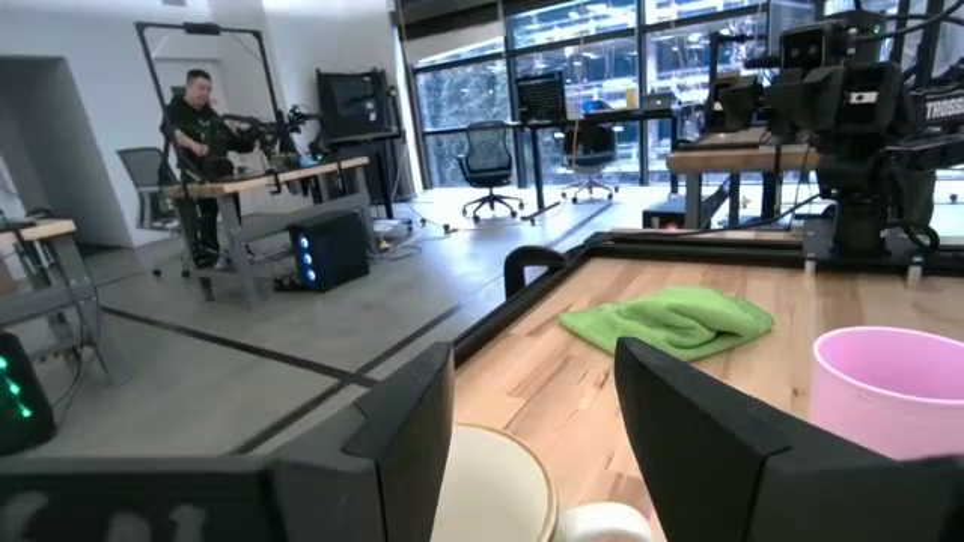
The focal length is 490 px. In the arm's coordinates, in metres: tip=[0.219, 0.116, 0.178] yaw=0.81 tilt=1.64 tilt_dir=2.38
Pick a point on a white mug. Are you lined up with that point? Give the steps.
White mug: pixel (490, 482)
Spot straight below the gripper: below the picture
Error right in the picture ≈ -0.018 m
Error up in the picture ≈ 0.061 m
Picture right, in the arm's axes = (cos(yaw), sin(yaw)) = (cos(0.81), sin(0.81)) = (0.689, 0.724)
Picture up, in the arm's axes = (-sin(yaw), cos(yaw)) = (-0.724, 0.689)
Move = error right · picture right + error up · picture up = -0.018 · (0.689, 0.724) + 0.061 · (-0.724, 0.689) = (-0.057, 0.029) m
New position = tip + move = (0.219, 0.116) + (-0.057, 0.029) = (0.162, 0.145) m
Distance to move = √((-0.057)² + 0.029²) = 0.064 m
Lined up (within 0.02 m)? 0.064 ≥ 0.02, so no
